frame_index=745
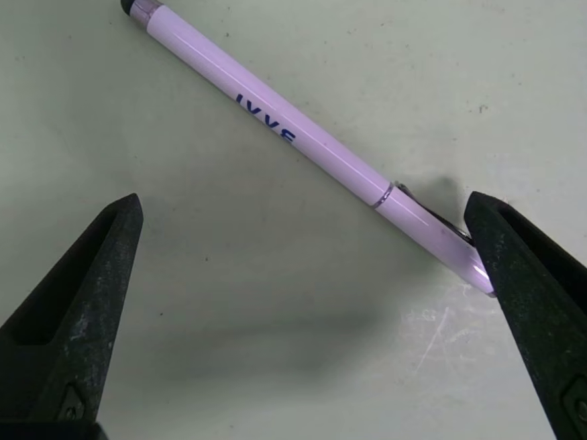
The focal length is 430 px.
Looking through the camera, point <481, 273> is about one hundred thirty-three millimetres away.
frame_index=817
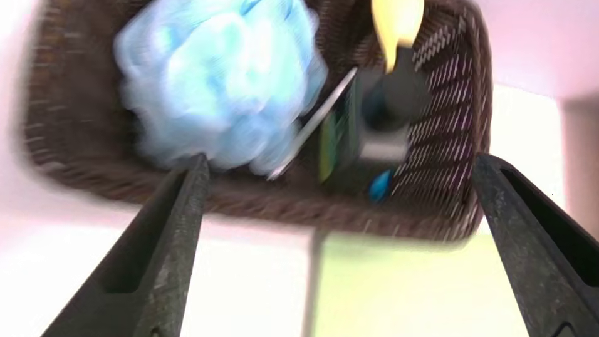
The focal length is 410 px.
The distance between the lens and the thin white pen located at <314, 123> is three hundred forty-four millimetres.
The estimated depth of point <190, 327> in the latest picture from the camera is three hundred twelve millimetres.
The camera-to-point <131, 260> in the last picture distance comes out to eighty-three millimetres.
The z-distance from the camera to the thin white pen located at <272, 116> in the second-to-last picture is one hundred twenty-three millimetres.
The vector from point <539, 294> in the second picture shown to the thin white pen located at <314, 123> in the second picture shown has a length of two hundred sixty-nine millimetres.
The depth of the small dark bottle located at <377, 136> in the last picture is two hundred fifty-seven millimetres.
